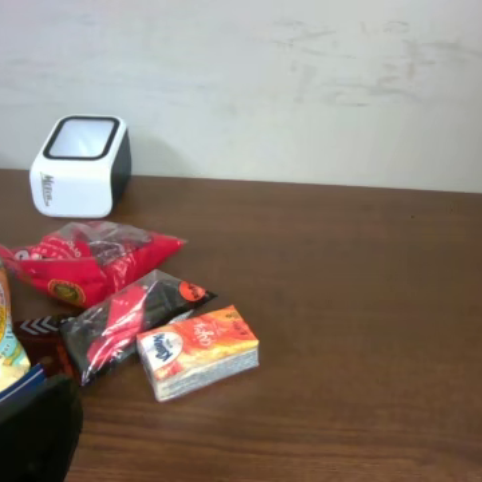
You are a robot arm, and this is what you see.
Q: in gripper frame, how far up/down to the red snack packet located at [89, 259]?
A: Down 89 millimeters.
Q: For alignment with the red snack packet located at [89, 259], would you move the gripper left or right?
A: Left.
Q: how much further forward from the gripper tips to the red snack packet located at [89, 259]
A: 240 millimeters.
